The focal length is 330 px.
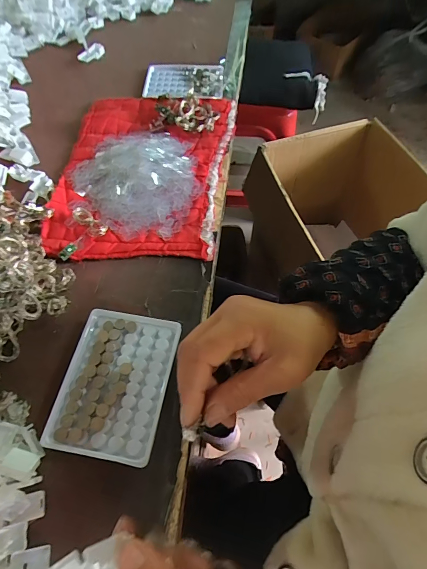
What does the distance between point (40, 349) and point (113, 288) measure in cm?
9.8

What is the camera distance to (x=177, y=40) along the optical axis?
2.249ft

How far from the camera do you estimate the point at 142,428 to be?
289mm

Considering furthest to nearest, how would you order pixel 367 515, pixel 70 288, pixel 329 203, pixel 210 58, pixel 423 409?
1. pixel 329 203
2. pixel 210 58
3. pixel 70 288
4. pixel 367 515
5. pixel 423 409

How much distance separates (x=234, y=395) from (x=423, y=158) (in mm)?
1727

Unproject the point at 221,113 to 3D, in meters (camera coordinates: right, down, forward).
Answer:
(0.012, -0.267, 0.515)

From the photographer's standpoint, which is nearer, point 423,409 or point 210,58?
point 423,409

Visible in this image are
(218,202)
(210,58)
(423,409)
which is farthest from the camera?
(210,58)

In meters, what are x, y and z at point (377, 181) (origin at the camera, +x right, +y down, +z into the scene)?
(0.555, -0.347, 1.120)

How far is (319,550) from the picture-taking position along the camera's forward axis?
338 mm

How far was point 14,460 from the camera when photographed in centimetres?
27.3

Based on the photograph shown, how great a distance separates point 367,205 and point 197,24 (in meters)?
0.835

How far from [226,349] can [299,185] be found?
91.3 centimetres

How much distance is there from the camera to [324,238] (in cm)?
113.5

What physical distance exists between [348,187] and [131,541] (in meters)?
1.144

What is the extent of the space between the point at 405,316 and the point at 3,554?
1.160 ft

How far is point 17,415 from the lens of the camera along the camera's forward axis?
0.961 feet

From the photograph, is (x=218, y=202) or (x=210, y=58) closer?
(x=218, y=202)

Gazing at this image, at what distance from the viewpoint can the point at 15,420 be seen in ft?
0.955

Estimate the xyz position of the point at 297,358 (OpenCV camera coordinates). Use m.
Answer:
(0.057, 0.050, 0.223)

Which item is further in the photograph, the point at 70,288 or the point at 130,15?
the point at 130,15

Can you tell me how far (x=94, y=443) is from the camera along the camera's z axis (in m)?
0.284

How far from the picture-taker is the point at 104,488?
28.9 centimetres
